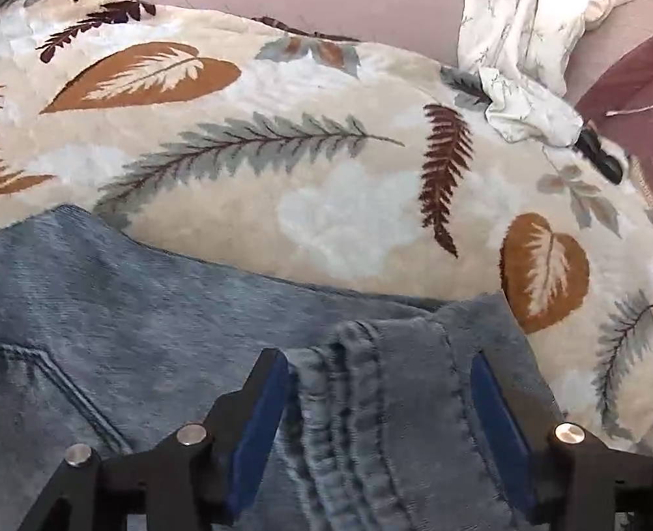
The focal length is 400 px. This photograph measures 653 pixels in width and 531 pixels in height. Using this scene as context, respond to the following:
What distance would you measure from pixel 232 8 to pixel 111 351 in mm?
397

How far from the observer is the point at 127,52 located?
29.9 cm

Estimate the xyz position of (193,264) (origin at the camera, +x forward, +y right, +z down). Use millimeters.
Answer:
(198, -68, 0)

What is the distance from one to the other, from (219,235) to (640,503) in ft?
0.753

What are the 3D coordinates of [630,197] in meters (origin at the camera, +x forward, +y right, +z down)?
(0.491, 0.475, -0.106)

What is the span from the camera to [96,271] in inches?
6.78

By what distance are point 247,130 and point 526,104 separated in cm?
36.7

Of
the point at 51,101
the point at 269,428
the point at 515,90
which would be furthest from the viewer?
the point at 515,90

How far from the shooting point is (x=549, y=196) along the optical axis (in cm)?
40.1

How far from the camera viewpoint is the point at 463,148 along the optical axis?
1.250 feet

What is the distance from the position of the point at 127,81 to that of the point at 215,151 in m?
0.114

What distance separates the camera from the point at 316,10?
0.407m

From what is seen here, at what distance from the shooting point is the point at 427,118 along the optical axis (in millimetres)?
394

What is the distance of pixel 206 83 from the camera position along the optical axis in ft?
1.008

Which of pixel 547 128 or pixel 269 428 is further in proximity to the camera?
pixel 547 128

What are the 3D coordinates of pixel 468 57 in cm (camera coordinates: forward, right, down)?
(47.4, 18.9, -28.8)

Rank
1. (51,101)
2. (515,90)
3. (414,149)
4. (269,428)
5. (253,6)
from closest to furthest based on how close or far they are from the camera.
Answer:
(269,428), (51,101), (414,149), (253,6), (515,90)

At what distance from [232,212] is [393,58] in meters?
0.318

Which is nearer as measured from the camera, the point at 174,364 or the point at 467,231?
the point at 174,364

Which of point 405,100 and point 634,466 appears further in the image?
point 405,100

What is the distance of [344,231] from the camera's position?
0.877 feet

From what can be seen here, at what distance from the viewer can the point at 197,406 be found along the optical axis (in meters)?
0.161

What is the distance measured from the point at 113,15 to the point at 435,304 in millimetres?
421
